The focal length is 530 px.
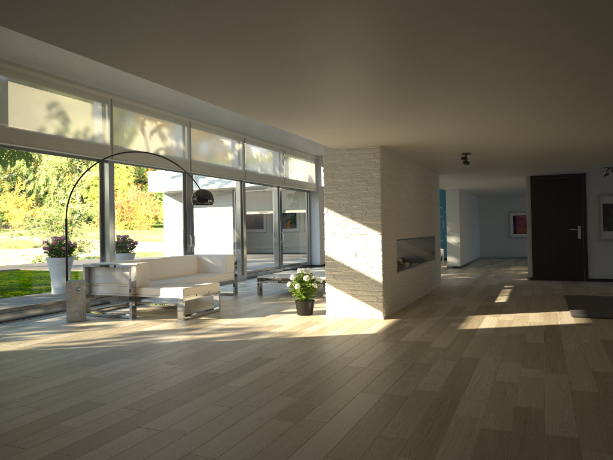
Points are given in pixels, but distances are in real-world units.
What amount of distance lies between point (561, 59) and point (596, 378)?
6.81 feet

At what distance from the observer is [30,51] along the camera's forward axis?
5.88 meters

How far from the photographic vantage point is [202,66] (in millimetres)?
2989

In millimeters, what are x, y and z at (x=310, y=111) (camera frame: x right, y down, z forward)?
(31, -880, 4170)

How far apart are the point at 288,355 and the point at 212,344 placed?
859 millimetres

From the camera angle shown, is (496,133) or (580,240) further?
(580,240)

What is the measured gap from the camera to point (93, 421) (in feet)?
9.48

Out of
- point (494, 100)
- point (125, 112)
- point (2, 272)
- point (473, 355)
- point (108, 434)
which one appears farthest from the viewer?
point (125, 112)

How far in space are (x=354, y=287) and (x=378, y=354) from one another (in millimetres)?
1805

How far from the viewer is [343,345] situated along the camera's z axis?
183 inches

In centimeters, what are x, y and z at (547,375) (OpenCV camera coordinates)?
(164, 104, 362)

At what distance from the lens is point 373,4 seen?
7.25 ft

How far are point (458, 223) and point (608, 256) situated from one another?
4.05m

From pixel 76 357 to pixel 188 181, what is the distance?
5336 mm

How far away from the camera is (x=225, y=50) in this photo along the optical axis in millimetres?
2730

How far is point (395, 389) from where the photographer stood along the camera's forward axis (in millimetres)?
3360

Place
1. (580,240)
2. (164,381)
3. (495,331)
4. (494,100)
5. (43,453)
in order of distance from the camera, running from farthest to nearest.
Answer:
(580,240) > (495,331) > (494,100) > (164,381) > (43,453)

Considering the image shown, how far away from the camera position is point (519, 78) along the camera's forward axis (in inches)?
132

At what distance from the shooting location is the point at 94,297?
667 centimetres

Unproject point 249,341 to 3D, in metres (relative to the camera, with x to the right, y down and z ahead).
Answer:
(-0.52, 1.09, 4.92)

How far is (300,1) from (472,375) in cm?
270

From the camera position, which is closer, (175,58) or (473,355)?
(175,58)

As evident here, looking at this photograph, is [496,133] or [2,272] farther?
[2,272]
